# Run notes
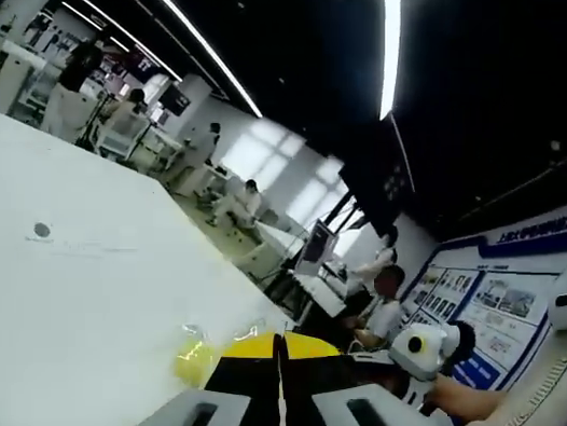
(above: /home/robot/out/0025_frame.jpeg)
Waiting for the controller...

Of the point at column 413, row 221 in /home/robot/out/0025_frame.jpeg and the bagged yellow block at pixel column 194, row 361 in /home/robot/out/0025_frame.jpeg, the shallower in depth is the bagged yellow block at pixel column 194, row 361 in /home/robot/out/0025_frame.jpeg.
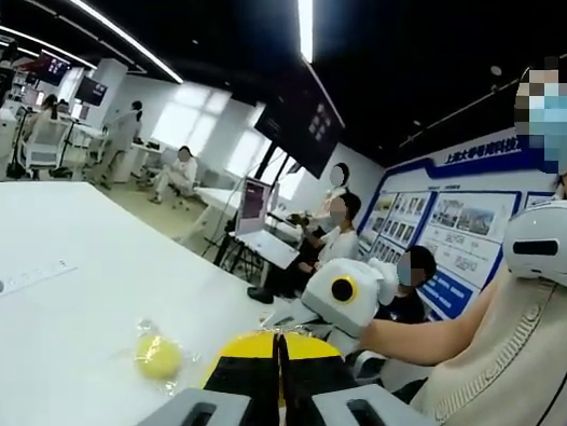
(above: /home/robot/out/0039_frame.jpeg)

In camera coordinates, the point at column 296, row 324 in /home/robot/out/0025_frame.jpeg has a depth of 0.76 m.
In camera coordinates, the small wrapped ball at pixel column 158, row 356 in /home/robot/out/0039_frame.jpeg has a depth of 0.28 m.
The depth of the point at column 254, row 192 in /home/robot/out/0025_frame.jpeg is 4.01 m.
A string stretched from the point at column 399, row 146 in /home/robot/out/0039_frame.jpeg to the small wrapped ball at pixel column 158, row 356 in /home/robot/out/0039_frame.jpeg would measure 4.30 m.
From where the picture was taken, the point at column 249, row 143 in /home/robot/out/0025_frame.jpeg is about 5.51 m away.
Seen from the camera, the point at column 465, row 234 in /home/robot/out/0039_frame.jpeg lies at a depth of 1.44 m.
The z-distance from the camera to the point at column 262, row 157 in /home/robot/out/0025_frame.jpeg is 5.33 m.
